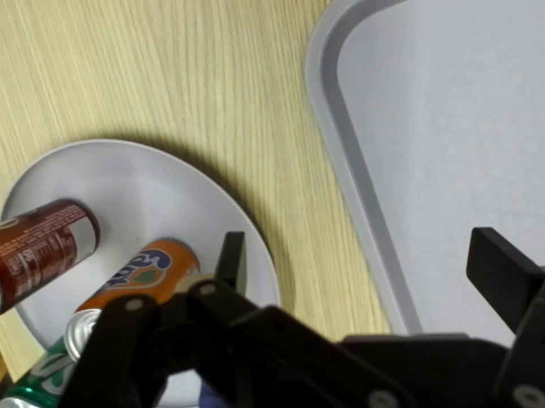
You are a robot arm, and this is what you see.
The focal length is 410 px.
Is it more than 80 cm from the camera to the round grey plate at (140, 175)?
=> no
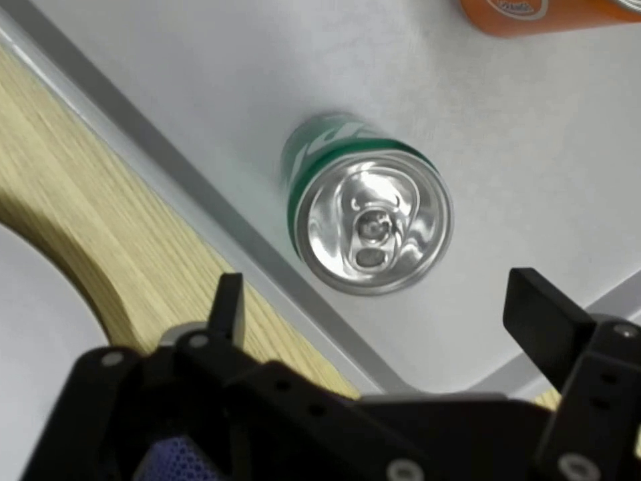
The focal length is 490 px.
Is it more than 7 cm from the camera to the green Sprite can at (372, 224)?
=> yes
